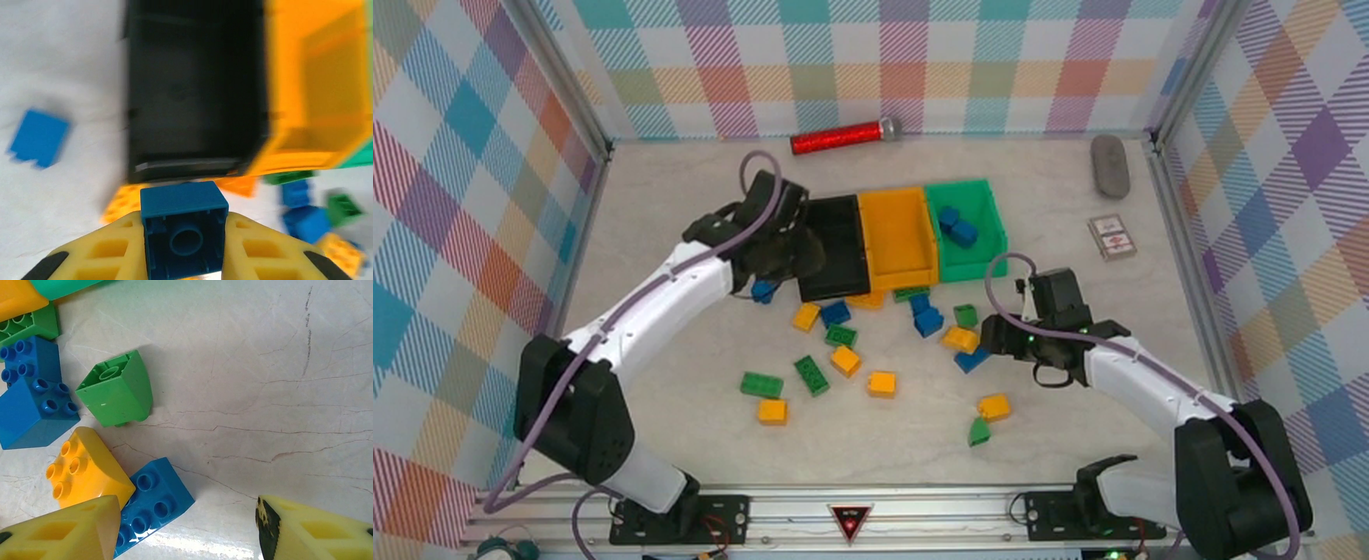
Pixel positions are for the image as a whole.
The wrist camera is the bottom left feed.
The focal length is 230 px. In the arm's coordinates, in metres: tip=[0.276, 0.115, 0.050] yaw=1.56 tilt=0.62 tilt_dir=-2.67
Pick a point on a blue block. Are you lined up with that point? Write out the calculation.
Blue block: pixel (153, 504)
Spot straight below the gripper: (209, 487)
Offset right in the picture ≈ -0.026 m
Offset up in the picture ≈ -0.007 m
Picture right, in the arm's axes = (cos(yaw), sin(yaw)) = (cos(1.56), sin(1.56)) = (0.011, 1.000)
Picture up, in the arm's axes = (-sin(yaw), cos(yaw)) = (-1.000, 0.011)
Move = offset right × picture right + offset up × picture up = -0.026 × (0.011, 1.000) + (-0.007) × (-1.000, 0.011) = (0.007, -0.026) m
New position = tip + move = (0.276, 0.115) + (0.007, -0.026) = (0.283, 0.089) m
Distance to move = √(0.007² + (-0.026)²) = 0.027 m
Lined up (within 0.02 m)? 0.027 ≥ 0.02, so no
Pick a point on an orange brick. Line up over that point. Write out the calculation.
Orange brick: pixel (87, 472)
Spot straight below the gripper: (209, 487)
Offset right in the picture ≈ -0.056 m
Offset up in the picture ≈ 0.010 m
Picture right, in the arm's axes = (cos(yaw), sin(yaw)) = (cos(1.56), sin(1.56)) = (0.011, 1.000)
Picture up, in the arm's axes = (-sin(yaw), cos(yaw)) = (-1.000, 0.011)
Move = offset right × picture right + offset up × picture up = -0.056 × (0.011, 1.000) + 0.010 × (-1.000, 0.011) = (-0.011, -0.056) m
New position = tip + move = (0.276, 0.115) + (-0.011, -0.056) = (0.265, 0.059) m
Distance to move = √((-0.011)² + (-0.056)²) = 0.057 m
Already lined up (within 0.02 m)? 0.057 ≥ 0.02, so no
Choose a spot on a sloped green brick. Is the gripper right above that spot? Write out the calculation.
Sloped green brick: pixel (119, 390)
Spot straight below the gripper: (209, 487)
Offset right in the picture ≈ -0.042 m
Offset up in the picture ≈ 0.053 m
Picture right, in the arm's axes = (cos(yaw), sin(yaw)) = (cos(1.56), sin(1.56)) = (0.011, 1.000)
Picture up, in the arm's axes = (-sin(yaw), cos(yaw)) = (-1.000, 0.011)
Move = offset right × picture right + offset up × picture up = -0.042 × (0.011, 1.000) + 0.053 × (-1.000, 0.011) = (-0.053, -0.041) m
New position = tip + move = (0.276, 0.115) + (-0.053, -0.041) = (0.223, 0.074) m
Distance to move = √((-0.053)² + (-0.041)²) = 0.067 m
Lined up (within 0.02 m)? 0.067 ≥ 0.02, so no
